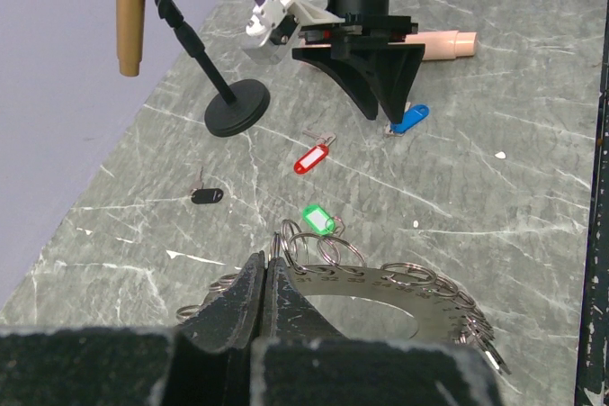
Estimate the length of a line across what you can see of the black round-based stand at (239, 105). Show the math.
Actual size ≈ 10.7 cm
Endpoints: (209, 129), (266, 86)
Size in the image = √((266 − 209)² + (129 − 86)²) = 71 px
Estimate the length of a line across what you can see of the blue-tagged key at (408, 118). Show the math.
Actual size ≈ 4.9 cm
Endpoints: (391, 131), (426, 107)
Size in the image = √((426 − 391)² + (131 − 107)²) = 42 px
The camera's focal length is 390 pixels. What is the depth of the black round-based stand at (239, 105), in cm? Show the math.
Distance = focal length × actual size / size in the image = 390 × 10.7 / 71 = 58.8 cm
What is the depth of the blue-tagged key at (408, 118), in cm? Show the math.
Distance = focal length × actual size / size in the image = 390 × 4.9 / 42 = 45.5 cm
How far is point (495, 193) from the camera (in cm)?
35.7
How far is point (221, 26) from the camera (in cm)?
79.8
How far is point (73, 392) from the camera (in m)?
0.03
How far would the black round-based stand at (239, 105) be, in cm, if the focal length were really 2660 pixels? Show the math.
Distance = focal length × actual size / size in the image = 2660 × 10.7 / 71 = 400.9 cm
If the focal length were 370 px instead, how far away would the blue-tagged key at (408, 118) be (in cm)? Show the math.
Distance = focal length × actual size / size in the image = 370 × 4.9 / 42 = 43.2 cm
